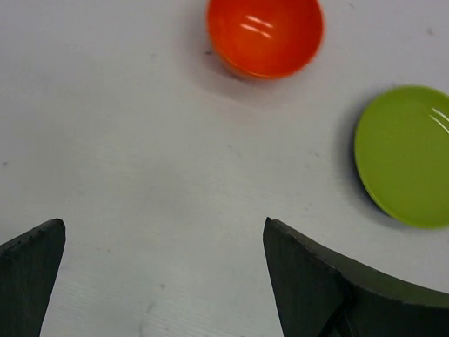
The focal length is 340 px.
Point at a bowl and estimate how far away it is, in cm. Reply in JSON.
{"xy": [264, 25], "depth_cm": 34.4}
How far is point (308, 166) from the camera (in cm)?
35.4
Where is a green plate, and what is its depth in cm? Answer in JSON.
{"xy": [407, 156], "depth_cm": 35.8}
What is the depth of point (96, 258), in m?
0.323
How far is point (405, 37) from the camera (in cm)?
38.4
